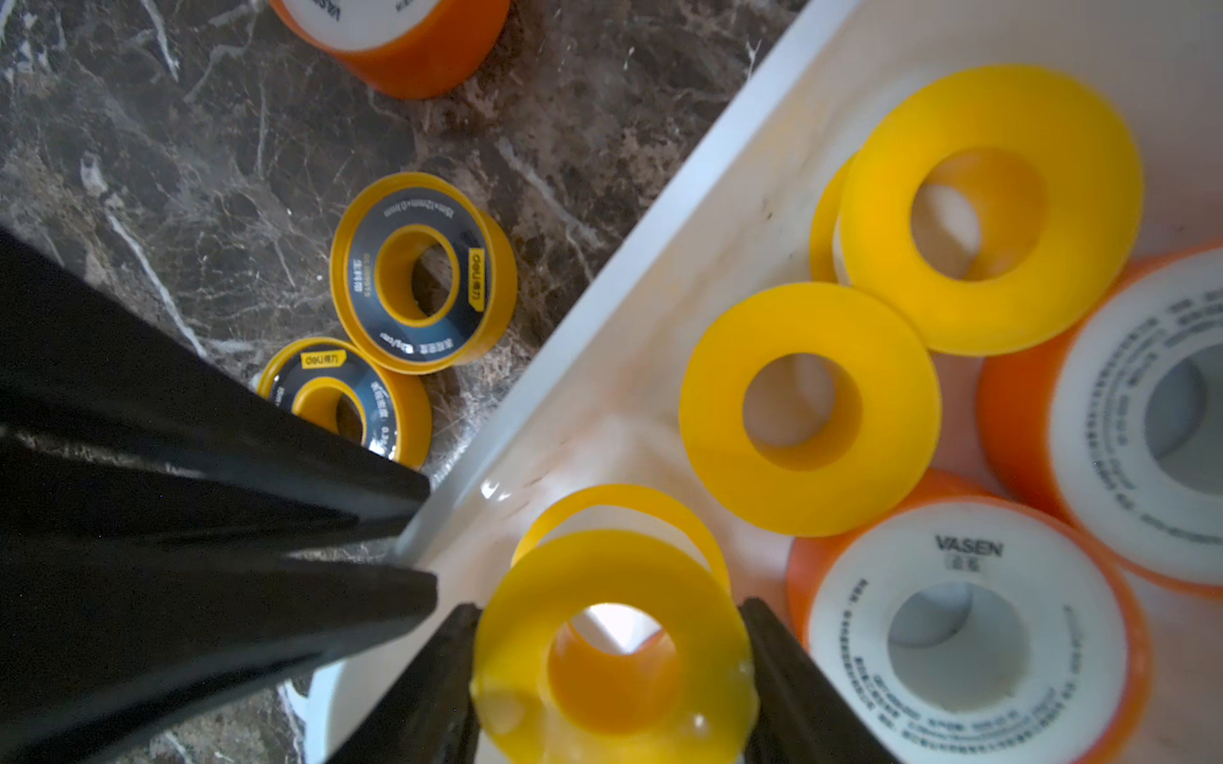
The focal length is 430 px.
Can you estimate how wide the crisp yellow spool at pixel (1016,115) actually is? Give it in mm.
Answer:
Somewhere near 57 millimeters.
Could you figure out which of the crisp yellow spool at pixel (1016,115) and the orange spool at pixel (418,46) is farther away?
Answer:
The orange spool is the farther one.
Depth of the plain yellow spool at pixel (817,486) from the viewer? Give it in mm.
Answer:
About 103 millimeters from the camera.
